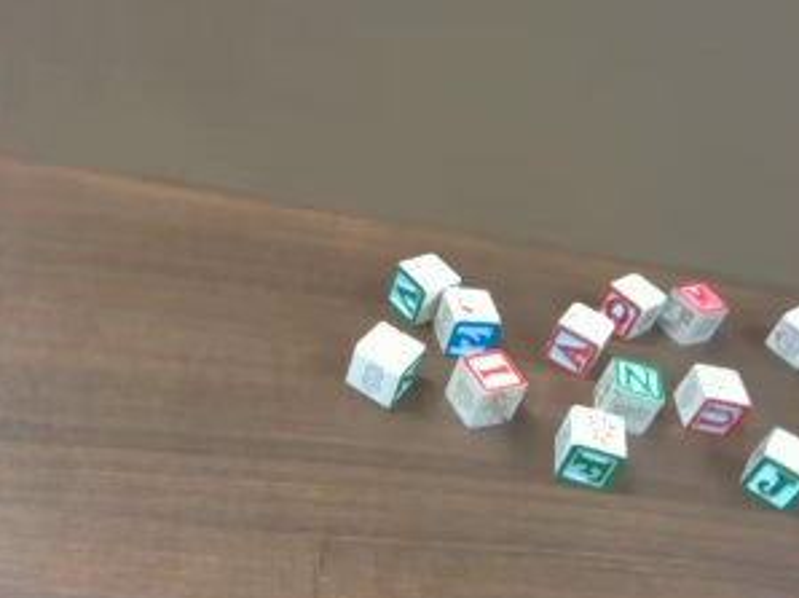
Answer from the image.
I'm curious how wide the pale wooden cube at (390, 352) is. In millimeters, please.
around 35 mm
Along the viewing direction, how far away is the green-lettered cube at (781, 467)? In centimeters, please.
around 48.5 cm
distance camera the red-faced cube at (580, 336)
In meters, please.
around 0.532 m
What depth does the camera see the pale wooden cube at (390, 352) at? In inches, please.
around 18.7 in
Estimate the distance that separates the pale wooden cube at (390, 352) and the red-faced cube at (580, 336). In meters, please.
around 0.131 m
